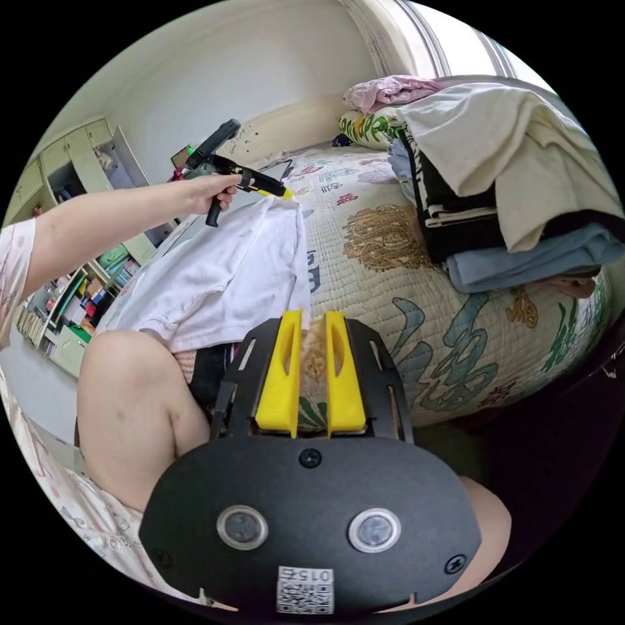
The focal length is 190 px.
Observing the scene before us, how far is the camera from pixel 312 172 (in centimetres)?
101.5

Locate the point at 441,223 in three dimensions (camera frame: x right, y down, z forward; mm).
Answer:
(197, -148, 223)

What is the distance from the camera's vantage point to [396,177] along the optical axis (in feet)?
2.056

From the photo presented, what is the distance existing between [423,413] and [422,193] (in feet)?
1.447

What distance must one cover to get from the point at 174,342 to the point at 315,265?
39.4 cm

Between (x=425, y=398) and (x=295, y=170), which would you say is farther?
(x=295, y=170)

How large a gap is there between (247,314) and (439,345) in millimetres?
363

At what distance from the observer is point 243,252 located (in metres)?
0.465

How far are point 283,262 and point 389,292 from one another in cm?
24.6

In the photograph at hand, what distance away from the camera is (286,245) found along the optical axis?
0.465m

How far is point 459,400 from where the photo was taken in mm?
304

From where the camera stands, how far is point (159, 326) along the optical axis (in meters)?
0.380

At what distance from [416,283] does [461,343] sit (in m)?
0.134

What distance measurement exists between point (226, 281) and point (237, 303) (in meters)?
0.077

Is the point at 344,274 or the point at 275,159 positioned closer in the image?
the point at 344,274

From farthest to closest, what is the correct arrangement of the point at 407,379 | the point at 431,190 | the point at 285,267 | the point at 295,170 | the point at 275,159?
1. the point at 275,159
2. the point at 295,170
3. the point at 285,267
4. the point at 407,379
5. the point at 431,190

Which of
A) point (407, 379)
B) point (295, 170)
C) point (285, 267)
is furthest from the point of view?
point (295, 170)

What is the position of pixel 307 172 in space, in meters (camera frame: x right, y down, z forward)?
(-0.040, -1.025, 1.053)

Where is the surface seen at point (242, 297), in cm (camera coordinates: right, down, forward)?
(-15.1, -4.7, 37.7)

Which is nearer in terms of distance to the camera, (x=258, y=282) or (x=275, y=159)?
(x=258, y=282)

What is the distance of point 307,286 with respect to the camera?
350 mm

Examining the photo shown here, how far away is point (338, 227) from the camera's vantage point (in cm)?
46.8

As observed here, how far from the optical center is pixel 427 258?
324 mm
